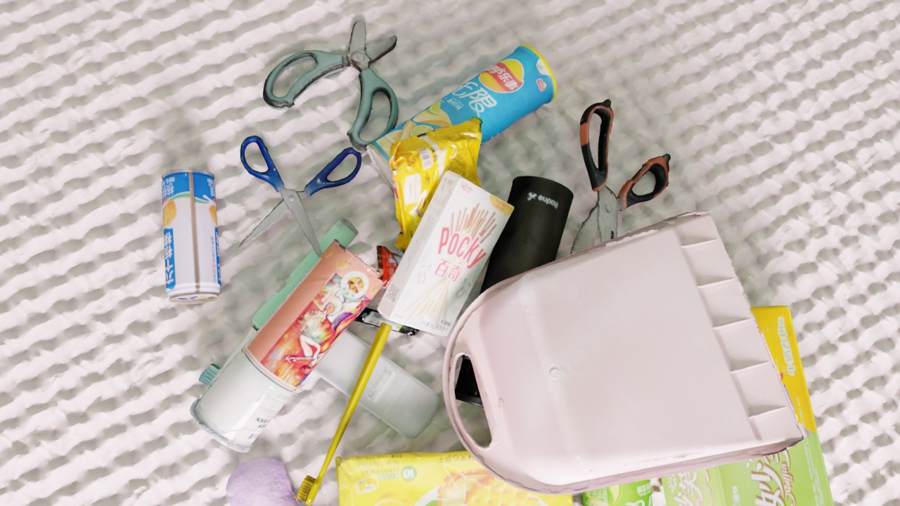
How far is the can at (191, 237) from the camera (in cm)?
67.0
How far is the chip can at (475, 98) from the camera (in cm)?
70.7
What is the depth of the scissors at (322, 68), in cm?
73.3
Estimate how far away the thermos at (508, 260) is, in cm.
67.8
